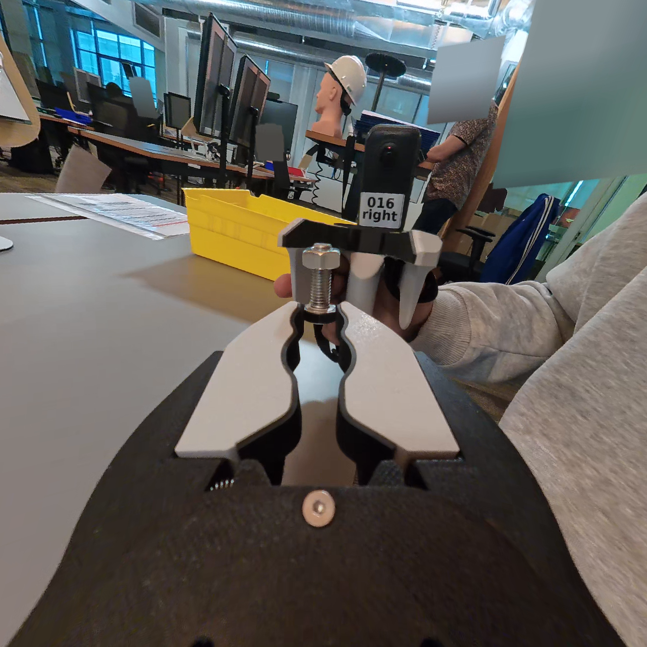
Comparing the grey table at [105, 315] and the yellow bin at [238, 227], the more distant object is the yellow bin.
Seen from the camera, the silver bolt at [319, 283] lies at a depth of 12.6 centimetres.
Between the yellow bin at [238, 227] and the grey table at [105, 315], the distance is 22.1 centimetres.
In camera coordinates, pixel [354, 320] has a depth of 11.0 centimetres.
